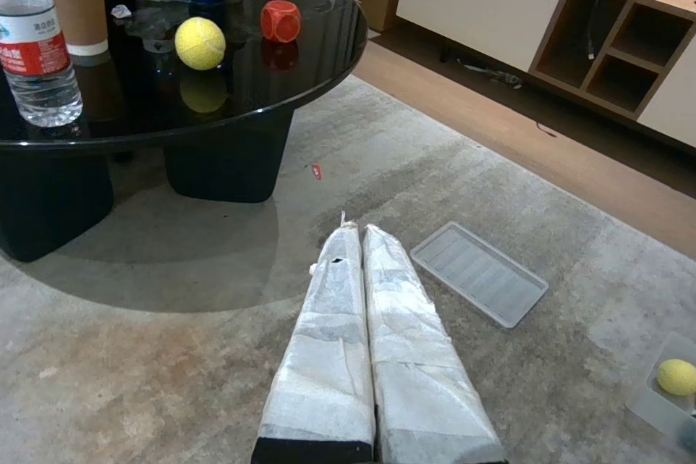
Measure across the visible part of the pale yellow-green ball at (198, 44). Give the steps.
Real size ≈ 6.5 cm
Edge pixels: (174, 44), (225, 44)
Size in the image = 225 - 174 = 51 px
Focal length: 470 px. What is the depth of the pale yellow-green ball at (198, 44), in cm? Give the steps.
Distance = focal length * real size / size in the image = 470 * 6.5 / 51 = 59.9 cm
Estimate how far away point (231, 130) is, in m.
0.578
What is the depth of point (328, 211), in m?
1.131
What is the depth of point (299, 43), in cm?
74.9
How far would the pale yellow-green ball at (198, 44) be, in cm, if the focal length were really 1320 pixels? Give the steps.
Distance = focal length * real size / size in the image = 1320 * 6.5 / 51 = 168.2 cm
